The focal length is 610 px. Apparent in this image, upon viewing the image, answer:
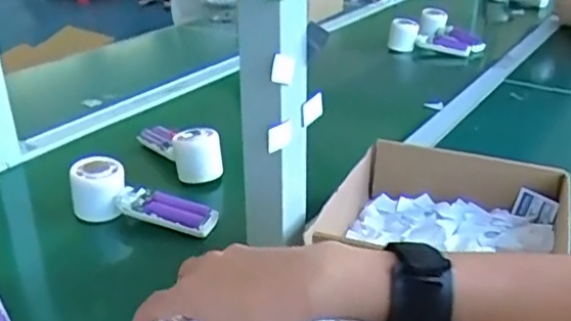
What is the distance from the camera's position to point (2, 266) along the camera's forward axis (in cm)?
81.9

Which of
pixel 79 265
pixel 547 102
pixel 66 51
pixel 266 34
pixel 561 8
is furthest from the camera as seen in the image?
pixel 66 51

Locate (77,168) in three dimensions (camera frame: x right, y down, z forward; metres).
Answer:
(-0.228, 0.008, 0.670)

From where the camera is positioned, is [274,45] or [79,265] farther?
[79,265]

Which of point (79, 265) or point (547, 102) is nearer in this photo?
point (79, 265)

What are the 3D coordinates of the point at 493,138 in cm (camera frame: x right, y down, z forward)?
(38.6, -4.1, 113.6)

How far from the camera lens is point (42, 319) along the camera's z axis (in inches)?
33.79

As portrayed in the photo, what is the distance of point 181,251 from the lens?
2.216 feet

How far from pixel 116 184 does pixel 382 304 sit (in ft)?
1.33

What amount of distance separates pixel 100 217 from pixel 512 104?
0.74m

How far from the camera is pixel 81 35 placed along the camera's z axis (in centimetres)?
178.7

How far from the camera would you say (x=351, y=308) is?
347 millimetres

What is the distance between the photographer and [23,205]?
0.84 m

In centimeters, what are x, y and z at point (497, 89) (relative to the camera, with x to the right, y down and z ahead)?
(36.4, -12.2, 104.9)

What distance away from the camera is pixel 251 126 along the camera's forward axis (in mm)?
513

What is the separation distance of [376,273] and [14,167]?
619 mm

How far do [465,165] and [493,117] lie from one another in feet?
1.59

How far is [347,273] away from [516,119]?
850 millimetres

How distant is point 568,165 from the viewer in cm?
120.5

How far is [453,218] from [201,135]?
12.23 inches

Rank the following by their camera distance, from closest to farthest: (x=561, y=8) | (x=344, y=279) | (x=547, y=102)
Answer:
(x=344, y=279), (x=547, y=102), (x=561, y=8)

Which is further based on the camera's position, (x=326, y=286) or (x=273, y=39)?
(x=273, y=39)

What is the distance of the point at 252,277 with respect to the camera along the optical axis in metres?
0.37
